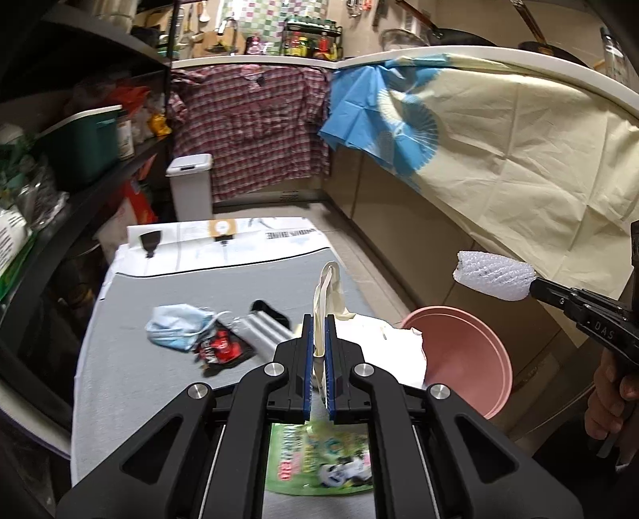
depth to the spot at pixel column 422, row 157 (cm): 54.9
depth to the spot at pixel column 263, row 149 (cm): 111.4
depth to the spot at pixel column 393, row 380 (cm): 7.1
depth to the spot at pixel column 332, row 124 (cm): 87.1
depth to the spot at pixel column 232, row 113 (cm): 94.9
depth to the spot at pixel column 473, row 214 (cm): 43.3
